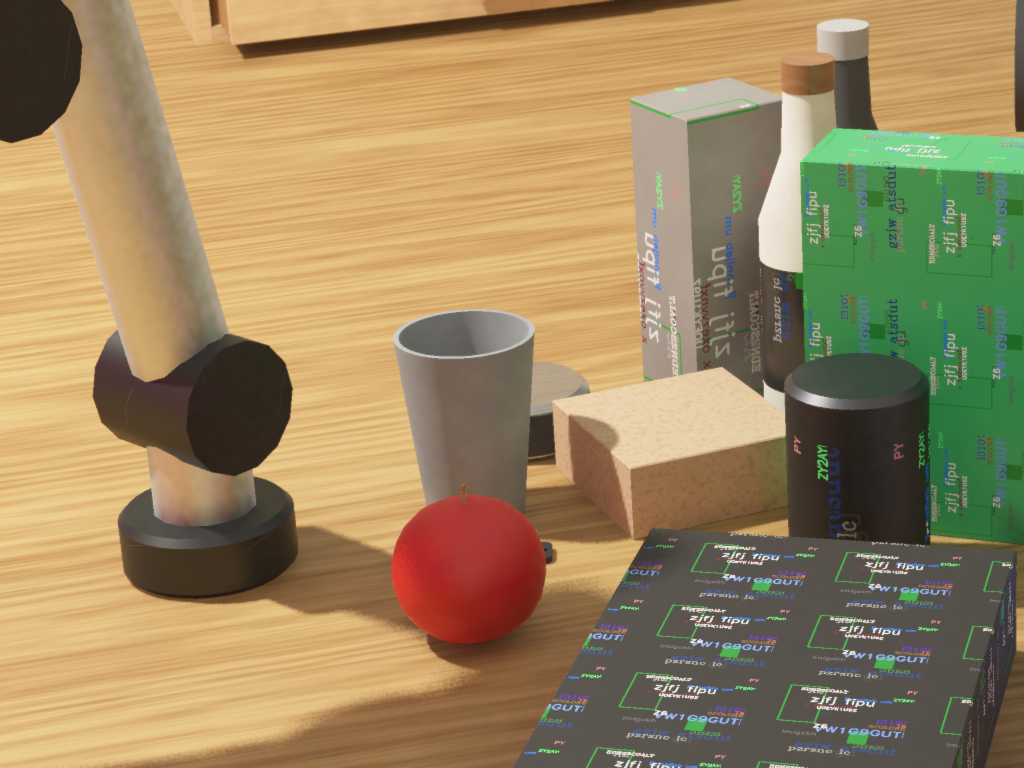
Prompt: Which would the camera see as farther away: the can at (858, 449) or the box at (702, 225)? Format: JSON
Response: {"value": "box"}

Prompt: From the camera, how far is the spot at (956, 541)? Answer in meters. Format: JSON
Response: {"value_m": 1.5}

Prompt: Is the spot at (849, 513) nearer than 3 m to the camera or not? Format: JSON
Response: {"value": true}

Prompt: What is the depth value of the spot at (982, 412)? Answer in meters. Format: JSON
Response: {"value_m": 1.5}

